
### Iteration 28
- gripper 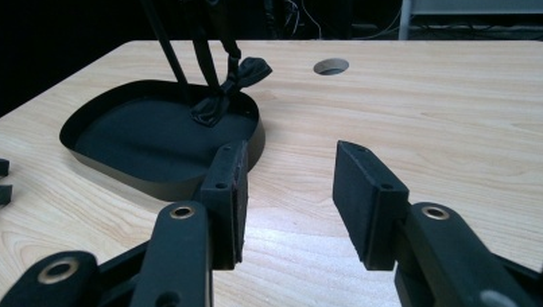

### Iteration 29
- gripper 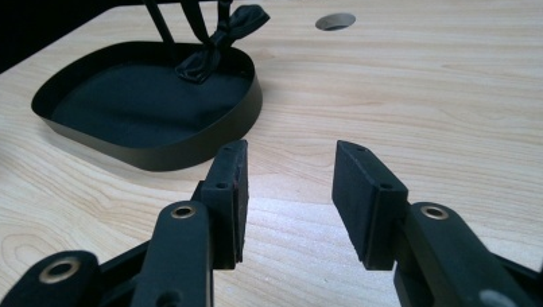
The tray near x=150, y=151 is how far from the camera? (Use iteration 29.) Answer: 8.9 inches
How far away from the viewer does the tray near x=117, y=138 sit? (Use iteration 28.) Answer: 15.3 inches
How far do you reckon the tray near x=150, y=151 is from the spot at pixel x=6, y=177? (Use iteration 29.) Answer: 7.5 inches
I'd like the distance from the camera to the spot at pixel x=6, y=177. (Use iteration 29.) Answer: 11.5 inches
